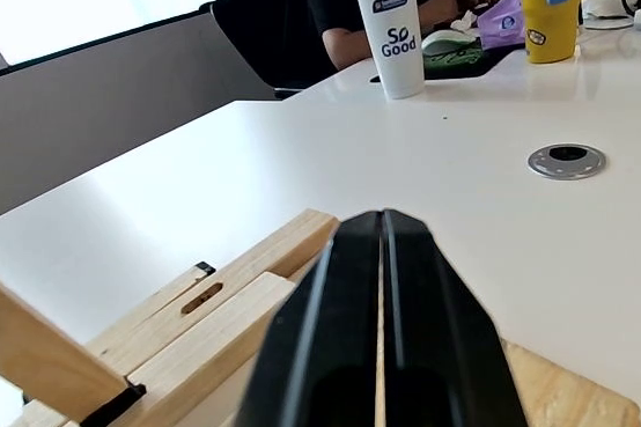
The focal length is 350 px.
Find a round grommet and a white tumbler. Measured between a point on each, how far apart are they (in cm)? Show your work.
Round grommet: pixel (565, 161), depth ≈ 29.6 cm
White tumbler: pixel (387, 1), depth ≈ 49.2 cm
Offset across the image ≈ 28.7 cm
Depth offset = 49.2 - 29.6 = 19.6 cm
Straight-line distance = √(offset across the image² + depth offset²) = √(28.7² + 19.6²) = 34.8 cm
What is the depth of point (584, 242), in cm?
22.1
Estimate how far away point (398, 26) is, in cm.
51.1
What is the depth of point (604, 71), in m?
0.451
